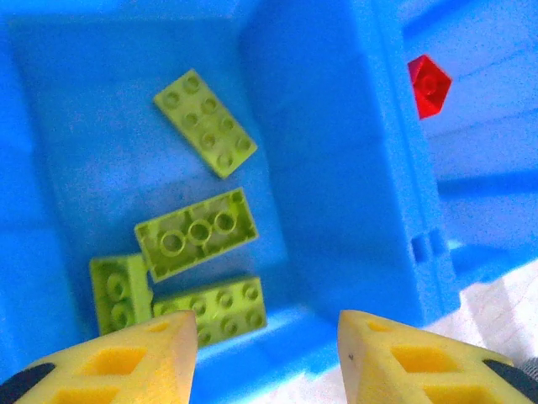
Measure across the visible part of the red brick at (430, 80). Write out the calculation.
Physical span ≈ 4.3 cm
Edges: (425, 54), (438, 114)
Apparent span = √((438 - 425)² + (114 - 54)²) = 61 px
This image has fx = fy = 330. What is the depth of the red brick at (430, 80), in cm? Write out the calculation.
Depth = focal length · physical span / apparent span = 330 · 4.3 / 61 = 23.3 cm
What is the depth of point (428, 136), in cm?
27.9
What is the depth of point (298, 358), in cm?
17.6
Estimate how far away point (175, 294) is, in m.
0.194
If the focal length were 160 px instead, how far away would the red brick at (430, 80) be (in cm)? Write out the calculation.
Depth = focal length · physical span / apparent span = 160 · 4.3 / 61 = 11.3 cm
